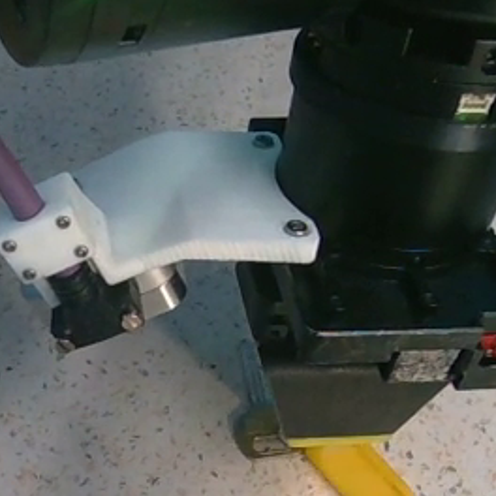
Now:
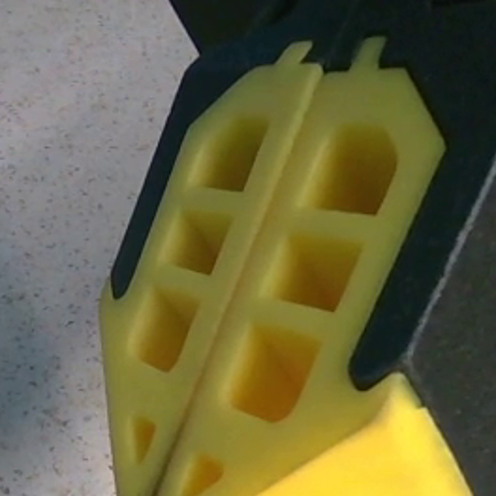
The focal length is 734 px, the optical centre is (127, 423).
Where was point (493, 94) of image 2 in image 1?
moved
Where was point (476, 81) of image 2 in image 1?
moved
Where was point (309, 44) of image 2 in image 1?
moved
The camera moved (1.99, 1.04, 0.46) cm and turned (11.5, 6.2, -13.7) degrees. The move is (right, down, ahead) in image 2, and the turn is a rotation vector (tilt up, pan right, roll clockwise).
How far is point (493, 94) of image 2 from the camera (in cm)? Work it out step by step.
Same point in image 1: it moved, so can't triangulate
Depth by eye ≈ 6.8 cm
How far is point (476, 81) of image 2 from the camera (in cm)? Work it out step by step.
Same point in image 1: it moved, so can't triangulate
Depth by eye ≈ 6.9 cm
